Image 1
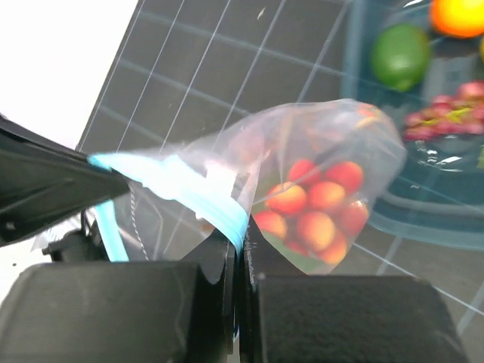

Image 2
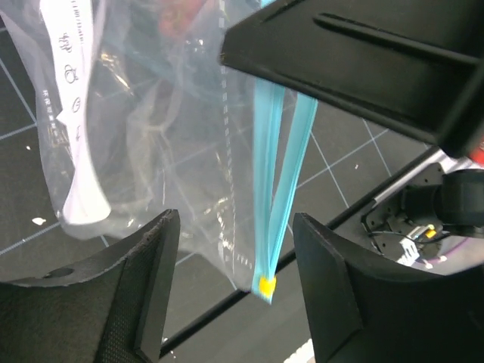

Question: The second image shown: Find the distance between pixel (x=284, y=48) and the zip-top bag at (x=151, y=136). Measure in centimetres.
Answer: 29.4 cm

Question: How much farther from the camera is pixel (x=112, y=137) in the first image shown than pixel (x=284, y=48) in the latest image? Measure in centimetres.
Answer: 52.5 cm

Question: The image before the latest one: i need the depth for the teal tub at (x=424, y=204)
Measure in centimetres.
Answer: 38.5 cm

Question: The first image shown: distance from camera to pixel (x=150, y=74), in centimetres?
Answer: 59.7 cm

